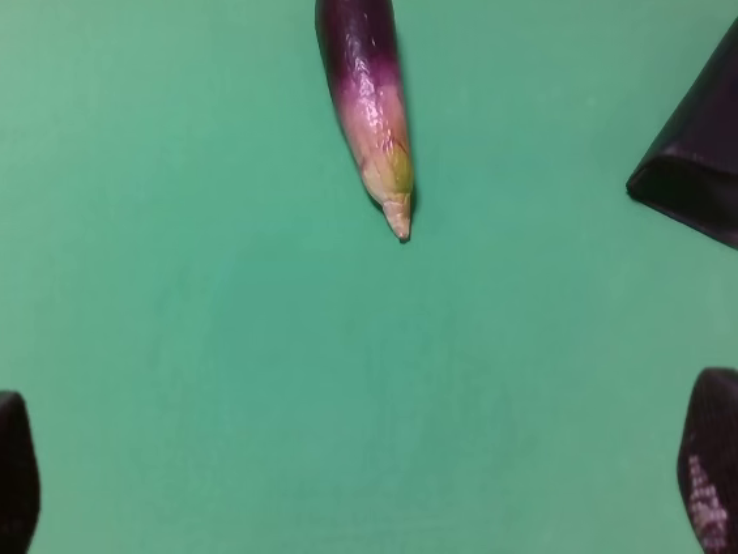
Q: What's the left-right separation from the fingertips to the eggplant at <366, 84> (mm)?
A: Probably 19 mm to the right.
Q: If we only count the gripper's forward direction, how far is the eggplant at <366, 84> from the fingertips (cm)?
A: That'd be 30.8 cm.
